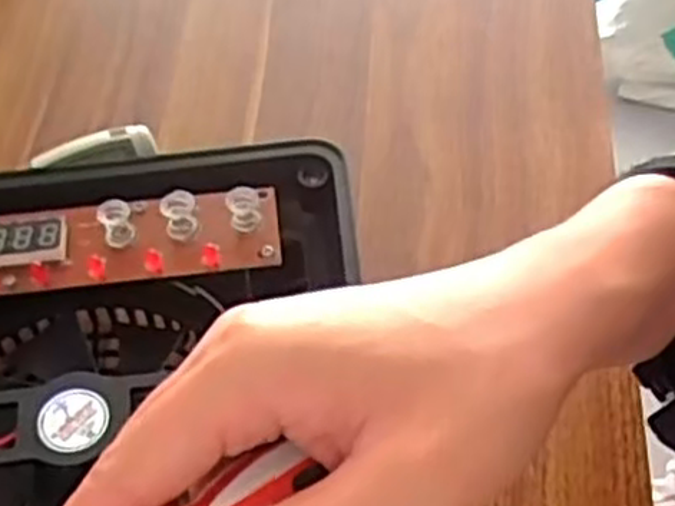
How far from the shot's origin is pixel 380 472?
0.707 feet

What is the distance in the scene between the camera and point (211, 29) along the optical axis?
1.788 ft

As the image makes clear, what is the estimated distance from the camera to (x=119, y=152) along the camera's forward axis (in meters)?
0.453

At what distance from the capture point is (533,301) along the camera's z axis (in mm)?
248

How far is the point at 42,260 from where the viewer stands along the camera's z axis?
1.244 feet

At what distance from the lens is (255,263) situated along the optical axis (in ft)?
1.239

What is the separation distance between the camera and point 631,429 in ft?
1.250

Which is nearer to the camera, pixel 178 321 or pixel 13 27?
pixel 178 321

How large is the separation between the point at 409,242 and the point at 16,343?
0.579 ft

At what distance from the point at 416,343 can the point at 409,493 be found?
3.6cm

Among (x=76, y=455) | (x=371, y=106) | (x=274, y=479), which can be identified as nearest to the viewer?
(x=274, y=479)

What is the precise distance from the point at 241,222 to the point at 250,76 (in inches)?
6.14

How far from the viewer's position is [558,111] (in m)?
0.501

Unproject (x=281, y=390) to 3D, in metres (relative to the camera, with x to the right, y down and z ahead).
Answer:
(-0.013, 0.032, 0.224)

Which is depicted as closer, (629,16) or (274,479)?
(274,479)

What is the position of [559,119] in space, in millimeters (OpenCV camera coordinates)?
(114, -68, 497)

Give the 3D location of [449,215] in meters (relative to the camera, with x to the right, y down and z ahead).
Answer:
(0.053, -0.017, 0.454)

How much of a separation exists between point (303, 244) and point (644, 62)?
1319mm

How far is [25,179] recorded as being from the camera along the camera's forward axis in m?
0.406

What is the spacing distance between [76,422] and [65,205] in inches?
4.04

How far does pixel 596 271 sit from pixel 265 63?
0.298 metres

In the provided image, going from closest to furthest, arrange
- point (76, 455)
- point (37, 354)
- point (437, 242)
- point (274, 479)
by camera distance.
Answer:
point (274, 479) < point (76, 455) < point (37, 354) < point (437, 242)

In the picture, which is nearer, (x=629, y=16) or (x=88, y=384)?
(x=88, y=384)
